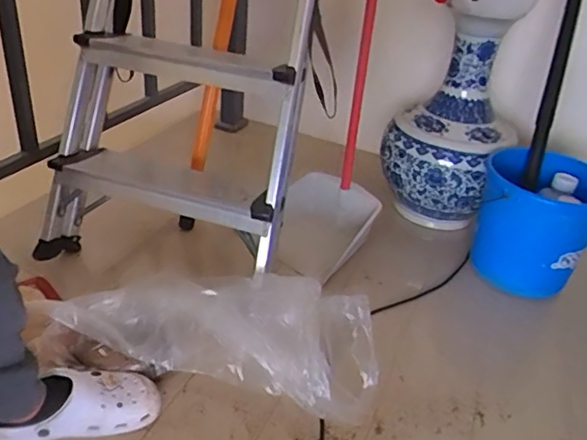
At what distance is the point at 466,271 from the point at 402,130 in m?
0.35

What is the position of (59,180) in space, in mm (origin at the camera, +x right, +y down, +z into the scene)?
(-453, -76, 1045)

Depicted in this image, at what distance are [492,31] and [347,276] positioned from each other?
23.00 inches

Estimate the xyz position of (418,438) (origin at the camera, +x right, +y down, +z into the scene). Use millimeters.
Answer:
(190, 333, 823)

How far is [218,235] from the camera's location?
4.075ft

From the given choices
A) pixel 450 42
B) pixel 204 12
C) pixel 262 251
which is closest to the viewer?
pixel 262 251

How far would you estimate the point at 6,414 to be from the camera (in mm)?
699

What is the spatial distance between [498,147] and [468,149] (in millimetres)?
68

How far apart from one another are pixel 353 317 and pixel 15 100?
0.73 m

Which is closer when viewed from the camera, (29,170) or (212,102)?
(29,170)

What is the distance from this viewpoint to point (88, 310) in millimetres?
837

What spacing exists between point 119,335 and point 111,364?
5.5cm

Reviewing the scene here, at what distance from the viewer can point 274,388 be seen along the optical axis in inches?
32.11

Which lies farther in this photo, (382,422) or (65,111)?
(65,111)

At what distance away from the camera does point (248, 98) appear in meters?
1.78

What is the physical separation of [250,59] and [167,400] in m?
1.07

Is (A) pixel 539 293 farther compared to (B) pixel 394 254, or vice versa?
(B) pixel 394 254

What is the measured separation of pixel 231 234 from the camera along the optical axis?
122.0 cm

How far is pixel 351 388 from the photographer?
89.8cm

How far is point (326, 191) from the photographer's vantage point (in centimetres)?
136.2

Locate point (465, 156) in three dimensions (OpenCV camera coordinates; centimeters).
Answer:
(36.8, -13.5, 115.6)

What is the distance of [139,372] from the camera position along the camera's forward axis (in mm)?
845

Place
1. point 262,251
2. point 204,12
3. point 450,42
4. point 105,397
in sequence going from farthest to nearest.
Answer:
1. point 204,12
2. point 450,42
3. point 262,251
4. point 105,397
